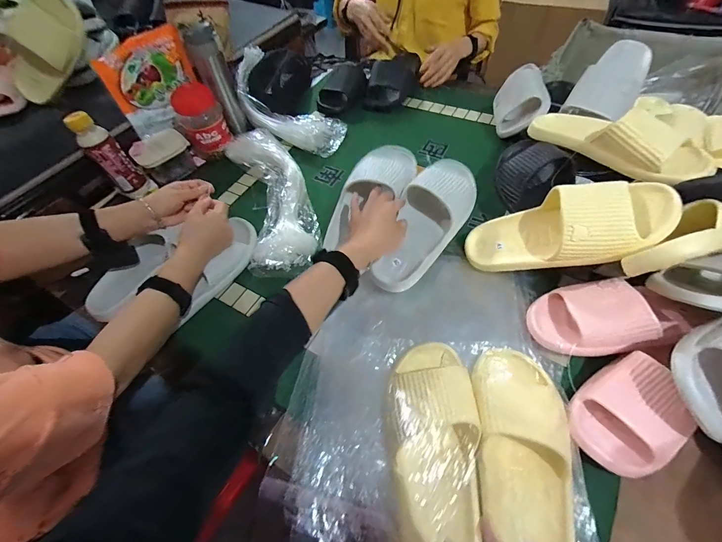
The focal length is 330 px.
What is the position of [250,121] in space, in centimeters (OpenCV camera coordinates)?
(-27.1, -36.6, 81.8)

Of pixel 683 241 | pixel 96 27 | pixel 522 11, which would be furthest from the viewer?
pixel 522 11

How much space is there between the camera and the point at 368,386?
433 millimetres

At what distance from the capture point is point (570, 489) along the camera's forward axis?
345 millimetres

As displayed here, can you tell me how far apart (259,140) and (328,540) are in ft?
2.29

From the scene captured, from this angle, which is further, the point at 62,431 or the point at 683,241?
the point at 683,241

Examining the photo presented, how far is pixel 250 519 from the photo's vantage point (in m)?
0.83

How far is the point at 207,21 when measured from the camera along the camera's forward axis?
70.2cm

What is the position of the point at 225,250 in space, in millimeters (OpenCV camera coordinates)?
(-228, -35, 563)

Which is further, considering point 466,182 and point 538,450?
point 466,182

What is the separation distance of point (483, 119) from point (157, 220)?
2.360ft

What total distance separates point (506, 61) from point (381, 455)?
1.73m

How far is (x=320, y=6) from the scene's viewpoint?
7.355ft

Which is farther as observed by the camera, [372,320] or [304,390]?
[372,320]

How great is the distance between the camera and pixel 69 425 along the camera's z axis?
334mm

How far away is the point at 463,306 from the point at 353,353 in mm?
191

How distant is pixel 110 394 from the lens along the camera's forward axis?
37.2cm

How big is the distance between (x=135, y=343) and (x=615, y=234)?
62.4 centimetres

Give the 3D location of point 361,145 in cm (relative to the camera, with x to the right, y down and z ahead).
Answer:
(0.2, -28.9, 76.7)

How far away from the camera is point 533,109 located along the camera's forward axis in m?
0.67

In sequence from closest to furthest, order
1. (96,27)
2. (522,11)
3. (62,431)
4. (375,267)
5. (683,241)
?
(62,431), (683,241), (375,267), (96,27), (522,11)

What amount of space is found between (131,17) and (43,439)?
1.15 metres

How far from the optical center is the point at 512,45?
4.839 ft
